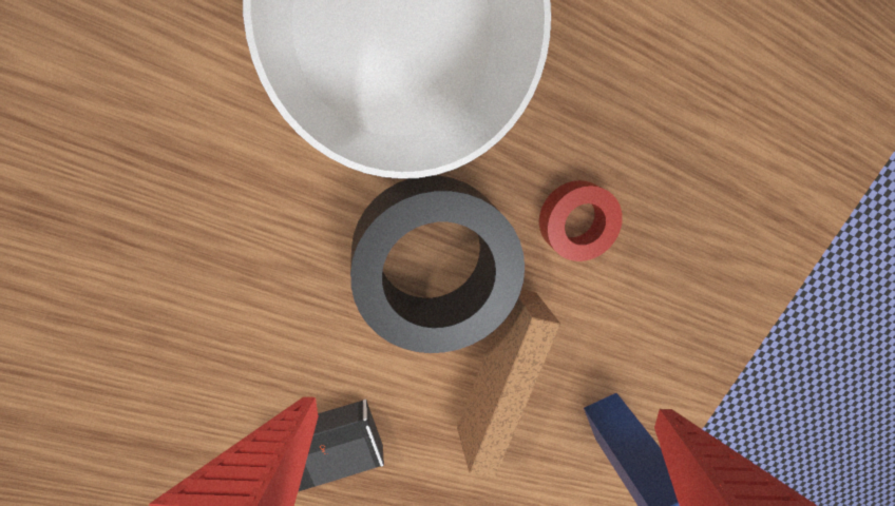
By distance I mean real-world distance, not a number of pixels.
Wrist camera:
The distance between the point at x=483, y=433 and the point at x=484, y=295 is 11.1cm.
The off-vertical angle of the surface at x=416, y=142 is 18 deg.
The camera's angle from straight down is 23 deg.
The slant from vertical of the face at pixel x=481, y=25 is 90 deg.
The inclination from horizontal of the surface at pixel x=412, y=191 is 89 deg.
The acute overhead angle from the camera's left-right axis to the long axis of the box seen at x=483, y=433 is 72 deg.
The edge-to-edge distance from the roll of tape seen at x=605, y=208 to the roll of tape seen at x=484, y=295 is 2.8cm.
